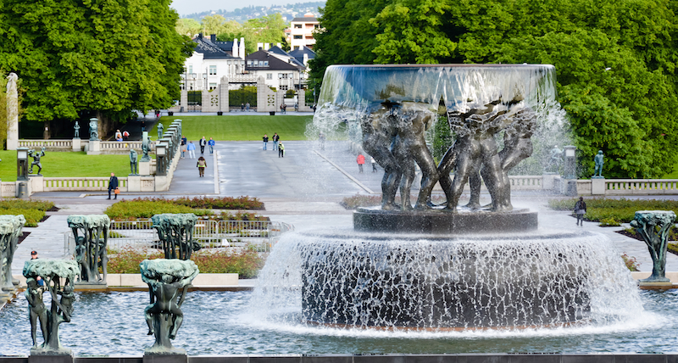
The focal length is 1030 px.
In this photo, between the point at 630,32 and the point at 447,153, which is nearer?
the point at 447,153

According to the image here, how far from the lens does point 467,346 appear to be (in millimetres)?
17266

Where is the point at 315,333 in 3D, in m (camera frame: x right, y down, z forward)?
(-0.42, 2.75, 18.61)

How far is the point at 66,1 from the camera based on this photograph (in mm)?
73562

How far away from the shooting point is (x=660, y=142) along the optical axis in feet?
179

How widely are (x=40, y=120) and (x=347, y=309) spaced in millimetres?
59761

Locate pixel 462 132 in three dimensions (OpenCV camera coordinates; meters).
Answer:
(2.35, -0.93, 19.58)

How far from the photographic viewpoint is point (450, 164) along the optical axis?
2023cm

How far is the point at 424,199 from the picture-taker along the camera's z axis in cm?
1966

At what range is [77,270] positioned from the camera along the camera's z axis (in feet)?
52.8

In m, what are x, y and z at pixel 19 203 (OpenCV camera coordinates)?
(-13.02, 0.88, 41.94)

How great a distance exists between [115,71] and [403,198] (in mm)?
58465

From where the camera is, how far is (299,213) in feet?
133

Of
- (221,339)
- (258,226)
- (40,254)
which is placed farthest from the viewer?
(258,226)

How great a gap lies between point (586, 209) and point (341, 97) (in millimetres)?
19957

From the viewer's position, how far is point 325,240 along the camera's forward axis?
1900cm

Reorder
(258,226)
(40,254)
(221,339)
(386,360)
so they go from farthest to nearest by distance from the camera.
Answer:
1. (258,226)
2. (40,254)
3. (221,339)
4. (386,360)

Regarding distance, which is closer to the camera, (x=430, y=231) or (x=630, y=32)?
(x=430, y=231)

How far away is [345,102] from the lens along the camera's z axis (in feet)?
68.3

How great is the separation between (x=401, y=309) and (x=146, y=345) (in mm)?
4520

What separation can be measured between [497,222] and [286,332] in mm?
4459

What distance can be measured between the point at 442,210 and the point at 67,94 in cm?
5819
